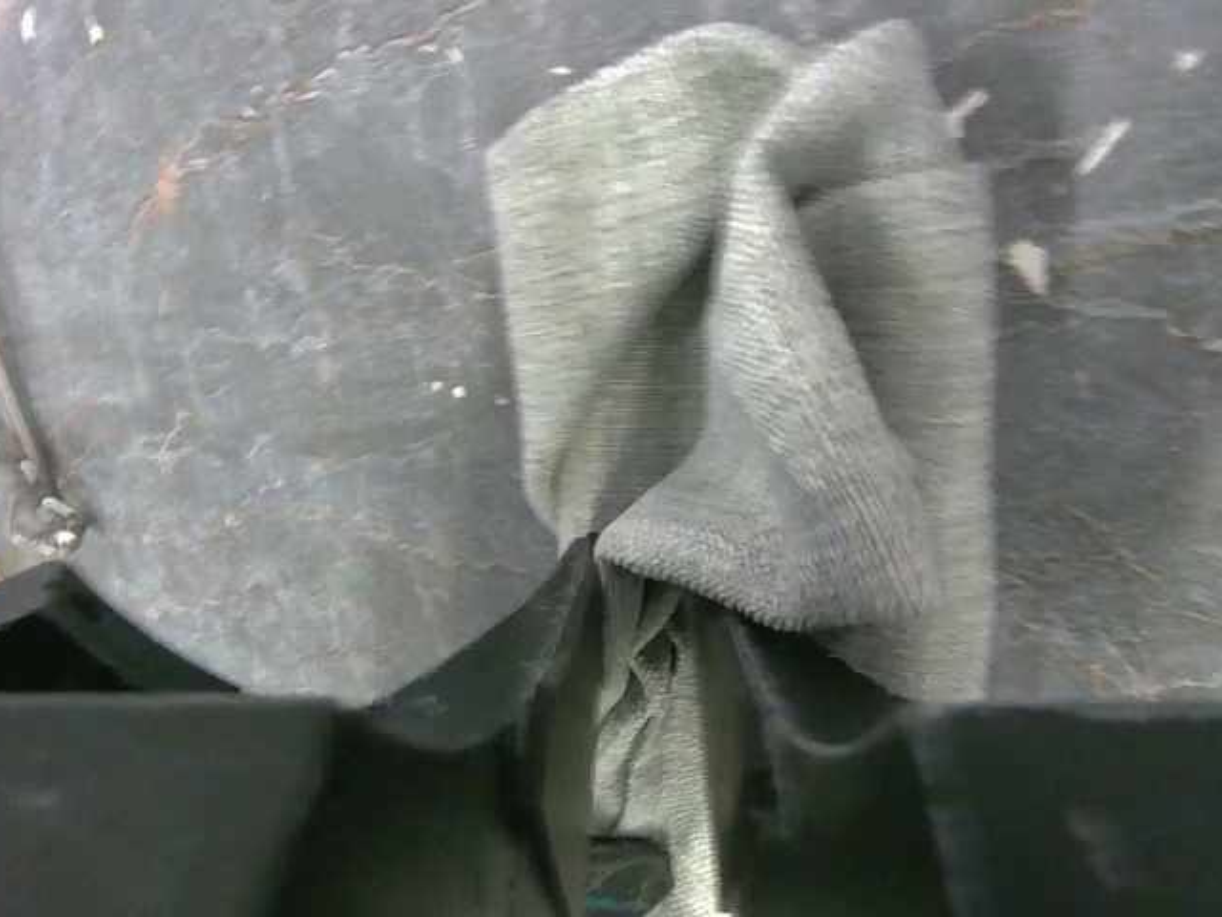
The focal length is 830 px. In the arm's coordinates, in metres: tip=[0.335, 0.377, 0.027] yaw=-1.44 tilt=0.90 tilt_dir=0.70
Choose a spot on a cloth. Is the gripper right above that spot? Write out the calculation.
Cloth: at (737, 199)
Going straight down, the gripper lands at: (695, 535)
Offset right in the image ≈ 0.025 m
Offset up in the image ≈ 0.058 m
Image right, in the arm's axes = (cos(yaw), sin(yaw)) = (cos(-1.44), sin(-1.44)) = (0.130, -0.991)
Image up, in the arm's axes = (-sin(yaw), cos(yaw)) = (0.991, 0.130)
Move = offset right · image right + offset up · image up = 0.025 · (0.130, -0.991) + 0.058 · (0.991, 0.130) = (0.061, -0.017) m
Target = tip + move = (0.335, 0.377) + (0.061, -0.017) = (0.396, 0.360) m
Distance to move = √(0.061² + (-0.017)²) = 0.063 m
Lined up (within 0.02 m)? 0.063 ≥ 0.02, so no
